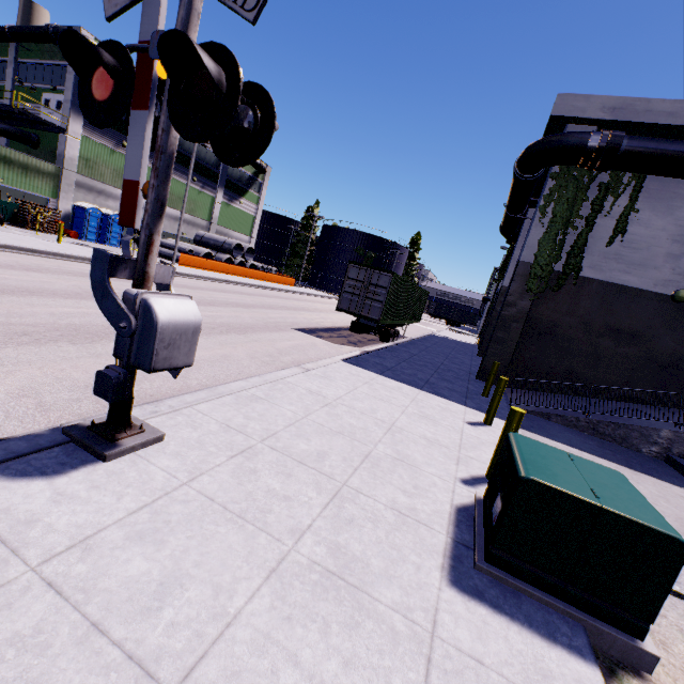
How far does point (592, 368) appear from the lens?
13.0 metres

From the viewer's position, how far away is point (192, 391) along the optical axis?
5.95 m

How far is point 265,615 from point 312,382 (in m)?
5.43

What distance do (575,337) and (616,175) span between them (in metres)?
5.92

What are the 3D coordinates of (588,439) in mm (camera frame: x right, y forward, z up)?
(6888, 9562, -2734)

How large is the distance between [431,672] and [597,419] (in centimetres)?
1045

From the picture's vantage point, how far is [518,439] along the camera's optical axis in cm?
415

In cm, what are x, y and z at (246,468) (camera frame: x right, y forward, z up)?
(-109, 389, -144)

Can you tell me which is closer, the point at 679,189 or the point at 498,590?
the point at 498,590

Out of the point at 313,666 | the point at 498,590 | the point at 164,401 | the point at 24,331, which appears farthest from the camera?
the point at 24,331

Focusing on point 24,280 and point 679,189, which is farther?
point 679,189

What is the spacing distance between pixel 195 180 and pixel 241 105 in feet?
133

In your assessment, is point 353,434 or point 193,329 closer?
point 193,329

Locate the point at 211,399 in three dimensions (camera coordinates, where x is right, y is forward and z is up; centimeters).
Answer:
(-205, 537, -90)

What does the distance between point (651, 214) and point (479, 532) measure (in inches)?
557

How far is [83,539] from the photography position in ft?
8.27

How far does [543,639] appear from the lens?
109 inches

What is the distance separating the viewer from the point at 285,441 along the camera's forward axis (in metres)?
4.73

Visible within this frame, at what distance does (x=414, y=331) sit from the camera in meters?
31.5

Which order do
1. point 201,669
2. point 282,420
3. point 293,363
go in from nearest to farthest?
1. point 201,669
2. point 282,420
3. point 293,363

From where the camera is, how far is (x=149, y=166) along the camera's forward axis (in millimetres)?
32812

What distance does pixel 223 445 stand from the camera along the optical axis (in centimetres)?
423

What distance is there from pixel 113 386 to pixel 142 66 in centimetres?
311
